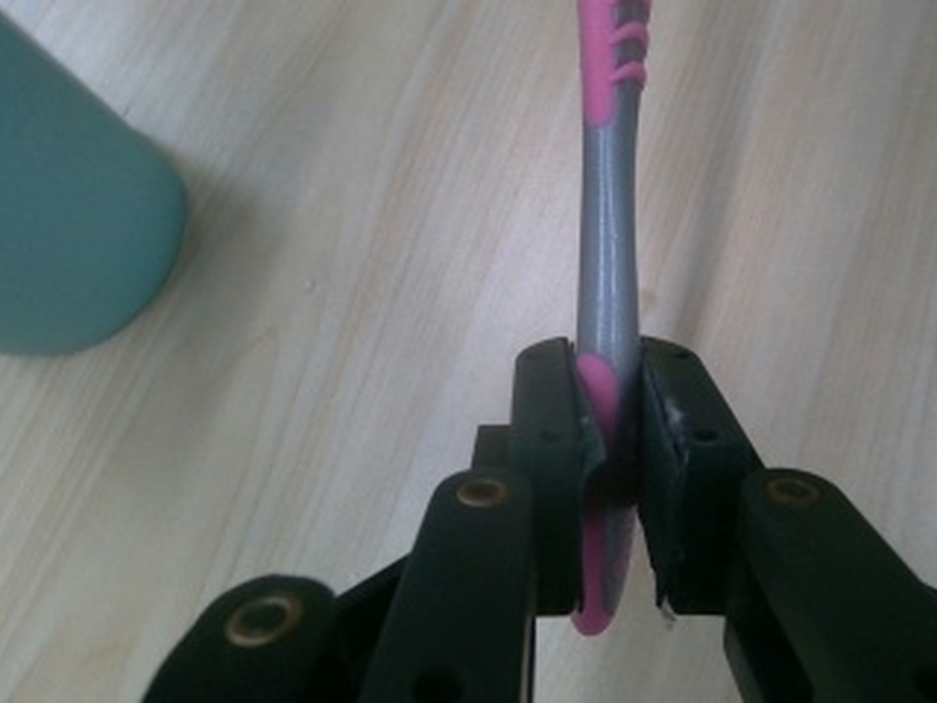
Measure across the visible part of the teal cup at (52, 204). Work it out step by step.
True size ≈ 7.0 cm
Edge pixels: (52, 60), (52, 352)
Size in the image = 352 − 60 = 292 px
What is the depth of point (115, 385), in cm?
16.5
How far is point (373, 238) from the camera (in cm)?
16.6
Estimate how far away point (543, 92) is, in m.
0.169
